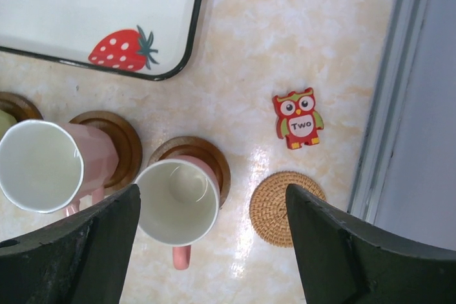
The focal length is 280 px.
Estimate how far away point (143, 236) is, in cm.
37.5
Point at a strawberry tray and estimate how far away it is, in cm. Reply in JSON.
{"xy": [122, 33], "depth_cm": 35.4}
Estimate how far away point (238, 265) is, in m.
0.375
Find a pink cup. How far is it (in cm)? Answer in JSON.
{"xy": [55, 160], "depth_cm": 28.4}
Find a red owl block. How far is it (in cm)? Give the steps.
Pixel: (299, 119)
Edges: (291, 91), (304, 144)
Apparent size = √((304 - 291)² + (144 - 91)²) = 55 px
Actual size ≈ 6.6 cm
Distance from the camera = focal length · actual size / apparent size = 280 · 6.6 / 55 = 33.6 cm
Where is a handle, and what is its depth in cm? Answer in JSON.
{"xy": [181, 251], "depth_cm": 27.2}
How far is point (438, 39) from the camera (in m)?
0.333
